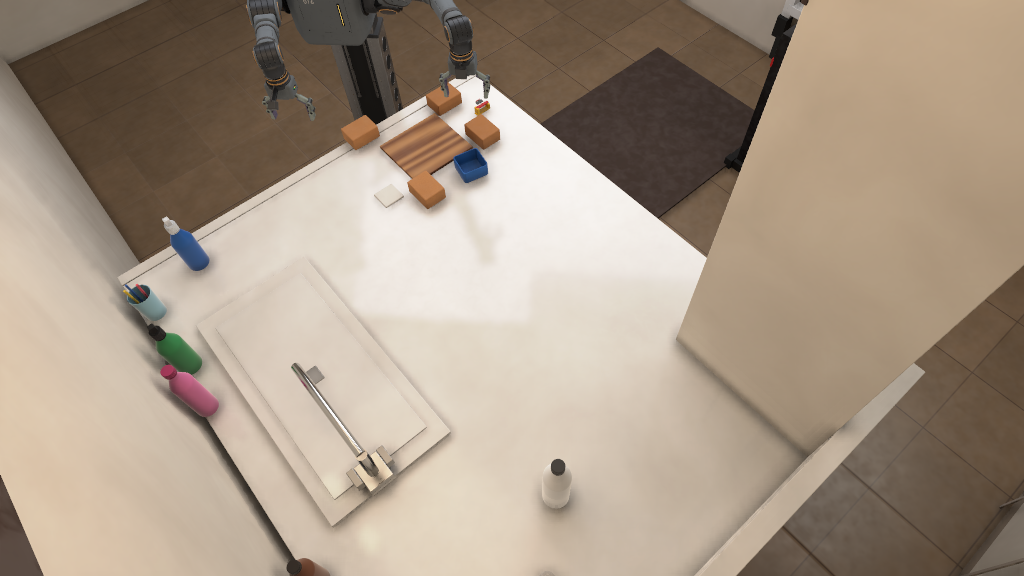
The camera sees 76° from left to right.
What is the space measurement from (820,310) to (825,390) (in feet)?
0.796

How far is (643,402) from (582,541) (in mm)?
400

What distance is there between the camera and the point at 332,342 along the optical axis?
1889mm

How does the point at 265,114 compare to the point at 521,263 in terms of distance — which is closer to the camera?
the point at 521,263

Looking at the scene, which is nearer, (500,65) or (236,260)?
(236,260)

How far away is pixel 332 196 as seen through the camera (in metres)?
2.199

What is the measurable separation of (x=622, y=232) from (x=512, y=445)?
0.765m

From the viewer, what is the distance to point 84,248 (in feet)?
6.595

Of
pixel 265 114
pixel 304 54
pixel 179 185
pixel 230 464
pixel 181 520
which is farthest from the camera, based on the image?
pixel 304 54

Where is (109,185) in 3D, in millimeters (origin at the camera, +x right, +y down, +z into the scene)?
(-2089, -532, 3434)

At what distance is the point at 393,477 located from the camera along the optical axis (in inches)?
66.37

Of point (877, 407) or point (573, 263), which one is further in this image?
point (573, 263)

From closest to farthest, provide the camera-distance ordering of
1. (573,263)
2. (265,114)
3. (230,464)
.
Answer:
(230,464), (573,263), (265,114)

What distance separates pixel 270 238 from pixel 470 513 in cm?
108.9

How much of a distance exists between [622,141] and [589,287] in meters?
1.691

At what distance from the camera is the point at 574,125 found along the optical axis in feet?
11.553

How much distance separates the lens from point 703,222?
3180mm

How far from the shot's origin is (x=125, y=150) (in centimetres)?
356.2

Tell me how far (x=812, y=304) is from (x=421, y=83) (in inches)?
115.16

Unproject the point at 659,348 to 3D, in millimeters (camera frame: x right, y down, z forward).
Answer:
(416, 171, 1866)

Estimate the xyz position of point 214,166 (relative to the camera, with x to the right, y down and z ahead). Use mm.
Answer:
(-1564, -639, 3479)

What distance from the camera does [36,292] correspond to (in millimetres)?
1210

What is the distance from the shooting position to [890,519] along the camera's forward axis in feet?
8.006
